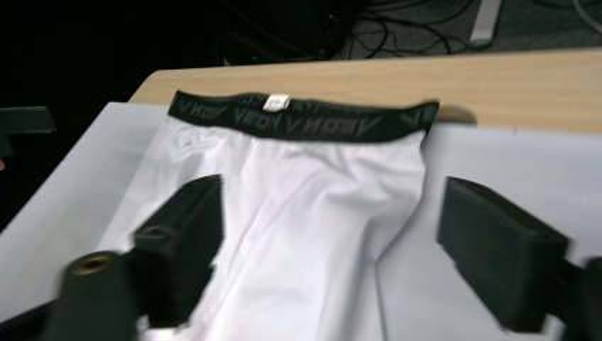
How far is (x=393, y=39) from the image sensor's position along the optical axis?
1.370m

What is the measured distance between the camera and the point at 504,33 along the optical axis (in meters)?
1.124

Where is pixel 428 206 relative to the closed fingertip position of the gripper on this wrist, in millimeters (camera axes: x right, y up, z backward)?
(76, -18, -93)

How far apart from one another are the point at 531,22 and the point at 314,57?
32.60 inches

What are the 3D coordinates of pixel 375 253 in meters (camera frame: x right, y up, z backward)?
(0.050, -0.055, -0.204)

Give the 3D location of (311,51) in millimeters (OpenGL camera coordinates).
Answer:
(51, 537, -1398)

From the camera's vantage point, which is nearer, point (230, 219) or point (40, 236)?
point (230, 219)

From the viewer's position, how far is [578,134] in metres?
0.193

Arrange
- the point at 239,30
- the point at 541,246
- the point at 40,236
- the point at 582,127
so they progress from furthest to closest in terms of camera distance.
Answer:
the point at 239,30
the point at 40,236
the point at 582,127
the point at 541,246

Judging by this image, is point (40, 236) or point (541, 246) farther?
point (40, 236)

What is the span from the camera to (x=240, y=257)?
0.815 feet

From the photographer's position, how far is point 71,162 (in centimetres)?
48.2

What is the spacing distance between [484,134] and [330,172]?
0.115 meters

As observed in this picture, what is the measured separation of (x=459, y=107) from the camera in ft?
0.801

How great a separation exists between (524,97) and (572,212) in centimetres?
9.7

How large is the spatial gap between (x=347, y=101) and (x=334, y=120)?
0.032 metres

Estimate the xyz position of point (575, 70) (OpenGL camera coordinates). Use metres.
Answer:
(0.200, 0.073, -0.223)

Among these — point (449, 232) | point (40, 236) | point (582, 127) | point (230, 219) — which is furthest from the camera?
point (40, 236)

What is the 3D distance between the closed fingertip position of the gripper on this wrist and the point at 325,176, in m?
0.141

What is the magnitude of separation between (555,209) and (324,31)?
4.412 ft

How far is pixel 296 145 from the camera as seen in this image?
0.933 feet

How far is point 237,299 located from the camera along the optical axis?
0.231 meters

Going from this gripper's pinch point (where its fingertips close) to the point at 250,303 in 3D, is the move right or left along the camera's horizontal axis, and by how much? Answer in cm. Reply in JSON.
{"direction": "left", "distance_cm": 4.5}

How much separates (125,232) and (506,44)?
131.1 cm

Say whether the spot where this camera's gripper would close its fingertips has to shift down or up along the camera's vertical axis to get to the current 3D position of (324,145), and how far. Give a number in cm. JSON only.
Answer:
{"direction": "up", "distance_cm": 2.8}

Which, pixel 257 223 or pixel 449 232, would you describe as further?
pixel 257 223

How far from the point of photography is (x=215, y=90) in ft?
1.366
